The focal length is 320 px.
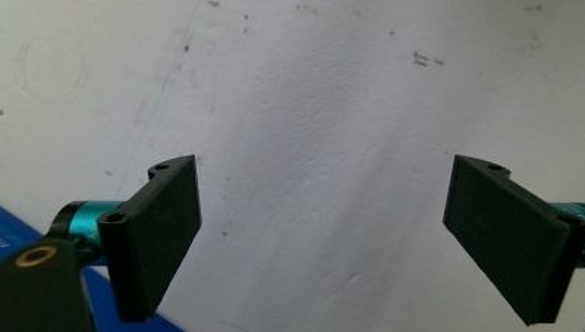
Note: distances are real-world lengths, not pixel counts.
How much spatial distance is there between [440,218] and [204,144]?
5.47 inches

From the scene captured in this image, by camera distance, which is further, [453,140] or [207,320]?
[207,320]

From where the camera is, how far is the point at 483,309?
15.9cm

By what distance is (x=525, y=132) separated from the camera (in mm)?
158

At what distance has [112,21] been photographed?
0.686 feet

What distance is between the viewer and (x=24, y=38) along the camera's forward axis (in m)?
0.222

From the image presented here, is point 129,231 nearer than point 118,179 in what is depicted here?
Yes

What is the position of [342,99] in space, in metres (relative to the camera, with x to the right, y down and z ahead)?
(0.028, -0.037, 0.177)

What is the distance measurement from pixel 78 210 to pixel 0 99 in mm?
217

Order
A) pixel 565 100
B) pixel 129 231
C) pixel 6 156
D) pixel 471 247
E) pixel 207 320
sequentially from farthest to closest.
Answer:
pixel 6 156 → pixel 207 320 → pixel 565 100 → pixel 471 247 → pixel 129 231

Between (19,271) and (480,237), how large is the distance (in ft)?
0.351

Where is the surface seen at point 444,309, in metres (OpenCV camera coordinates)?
(0.079, 0.074, 0.163)

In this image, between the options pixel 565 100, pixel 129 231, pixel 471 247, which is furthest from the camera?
pixel 565 100

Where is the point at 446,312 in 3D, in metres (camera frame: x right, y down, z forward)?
(0.079, 0.075, 0.163)

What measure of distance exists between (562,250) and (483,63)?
0.132 meters

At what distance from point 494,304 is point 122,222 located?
0.576 ft

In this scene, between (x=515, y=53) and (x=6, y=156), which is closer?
(x=515, y=53)

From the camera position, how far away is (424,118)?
16.8 cm

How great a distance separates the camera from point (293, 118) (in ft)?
0.597

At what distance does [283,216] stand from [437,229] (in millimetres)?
82

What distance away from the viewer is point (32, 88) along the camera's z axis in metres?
0.219

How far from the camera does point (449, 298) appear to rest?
163mm

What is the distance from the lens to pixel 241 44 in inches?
7.50
